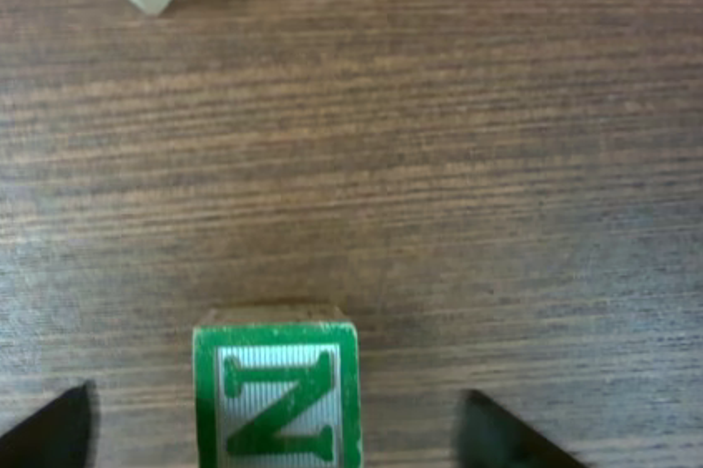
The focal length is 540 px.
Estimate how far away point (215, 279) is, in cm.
12.7
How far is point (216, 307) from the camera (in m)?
0.127
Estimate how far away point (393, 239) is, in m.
0.128
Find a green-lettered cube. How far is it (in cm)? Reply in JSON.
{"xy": [278, 427], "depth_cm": 9.3}
